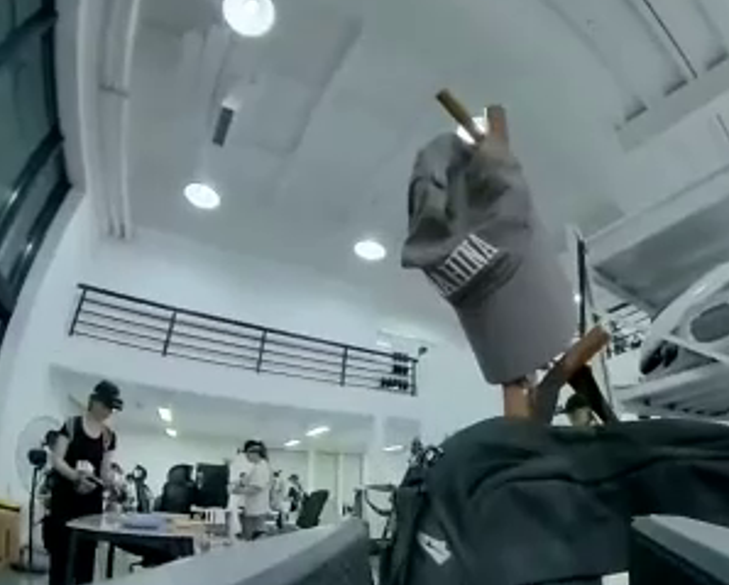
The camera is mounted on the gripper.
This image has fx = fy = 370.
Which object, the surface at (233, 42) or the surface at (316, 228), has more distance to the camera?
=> the surface at (316, 228)
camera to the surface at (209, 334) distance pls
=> 5.90 m
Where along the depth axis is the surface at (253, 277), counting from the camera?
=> 6.62 m
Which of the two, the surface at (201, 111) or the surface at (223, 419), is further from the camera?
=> the surface at (223, 419)
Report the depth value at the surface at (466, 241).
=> 0.29 m
